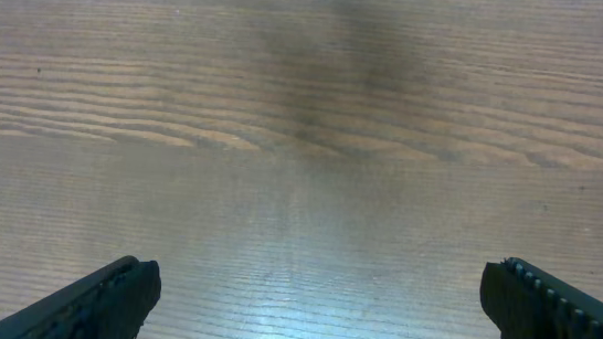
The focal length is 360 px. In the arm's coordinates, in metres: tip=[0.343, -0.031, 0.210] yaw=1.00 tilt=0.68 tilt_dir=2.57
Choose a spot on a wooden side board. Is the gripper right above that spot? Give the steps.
Wooden side board: at (321, 252)
Going straight down, the gripper lands at: (320, 248)
Error right in the image ~ 0.002 m
Error up in the image ~ -0.003 m
Image right, in the arm's axes = (cos(yaw), sin(yaw)) = (cos(1.00), sin(1.00)) = (0.540, 0.841)
Image up, in the arm's axes = (-sin(yaw), cos(yaw)) = (-0.841, 0.540)
Move = error right * image right + error up * image up = 0.002 * (0.540, 0.841) + (-0.003) * (-0.841, 0.540) = (0.004, 0.000) m
Target = tip + move = (0.343, -0.031) + (0.004, 0.000) = (0.347, -0.031) m
Length of the move = sqrt(0.004**2 + 0.000**2) = 0.004 m
Lined up (within 0.02 m)? 0.004 < 0.02, so yes
